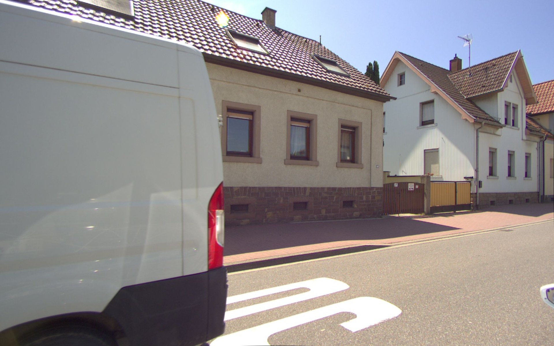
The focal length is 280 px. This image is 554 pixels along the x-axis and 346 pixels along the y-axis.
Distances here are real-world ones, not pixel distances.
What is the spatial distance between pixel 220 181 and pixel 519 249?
7498 mm

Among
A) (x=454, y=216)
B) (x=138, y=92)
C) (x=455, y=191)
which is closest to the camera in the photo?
(x=138, y=92)

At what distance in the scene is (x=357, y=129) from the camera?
10.9m

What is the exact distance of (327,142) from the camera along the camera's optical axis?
33.1 ft

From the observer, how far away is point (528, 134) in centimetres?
1912

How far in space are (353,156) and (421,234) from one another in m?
3.93

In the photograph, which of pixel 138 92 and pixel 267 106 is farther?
pixel 267 106

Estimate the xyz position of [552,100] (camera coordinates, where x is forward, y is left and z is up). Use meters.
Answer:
(20.78, -20.03, 5.27)

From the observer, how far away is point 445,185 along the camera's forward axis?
1421 centimetres

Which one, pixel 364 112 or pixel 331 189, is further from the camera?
pixel 364 112

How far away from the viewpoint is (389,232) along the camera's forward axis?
7892 millimetres

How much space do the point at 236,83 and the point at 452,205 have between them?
615 inches

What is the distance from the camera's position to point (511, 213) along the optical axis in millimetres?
12852

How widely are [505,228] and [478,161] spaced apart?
7.78 metres

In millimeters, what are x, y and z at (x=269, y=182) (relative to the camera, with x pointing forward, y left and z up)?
(2205, 77, -58)

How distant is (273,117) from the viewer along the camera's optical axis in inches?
88.0

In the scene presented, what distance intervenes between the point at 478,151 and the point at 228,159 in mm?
17910

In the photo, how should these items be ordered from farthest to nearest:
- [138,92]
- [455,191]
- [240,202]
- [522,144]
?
1. [522,144]
2. [455,191]
3. [240,202]
4. [138,92]

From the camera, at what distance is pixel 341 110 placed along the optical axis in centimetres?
1045

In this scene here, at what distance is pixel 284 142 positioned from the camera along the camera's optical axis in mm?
9182

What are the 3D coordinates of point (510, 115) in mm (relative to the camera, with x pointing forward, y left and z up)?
(18227, -14828, 3666)

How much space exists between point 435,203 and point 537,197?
11.9 meters
